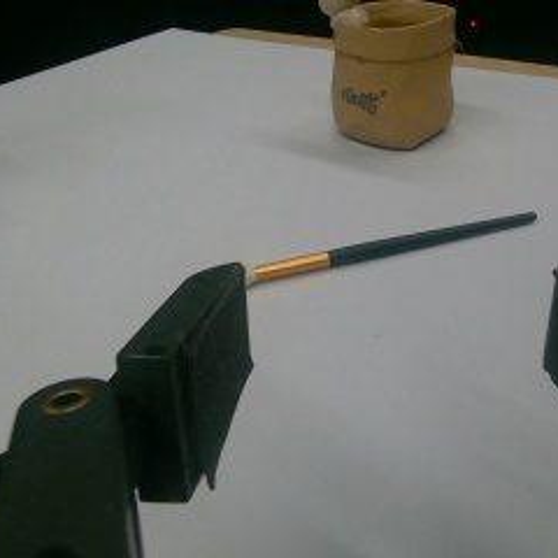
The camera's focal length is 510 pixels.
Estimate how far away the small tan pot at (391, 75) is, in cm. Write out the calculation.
Actual span ≈ 7.5 cm
Opposite edges: (333, 75), (449, 75)
Apparent span = 449 - 333 = 116 px
Depth = focal length · actual span / apparent span = 510 · 7.5 / 116 = 33.0 cm
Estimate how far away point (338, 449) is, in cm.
17.1
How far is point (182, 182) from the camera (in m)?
0.333
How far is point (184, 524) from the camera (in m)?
0.156
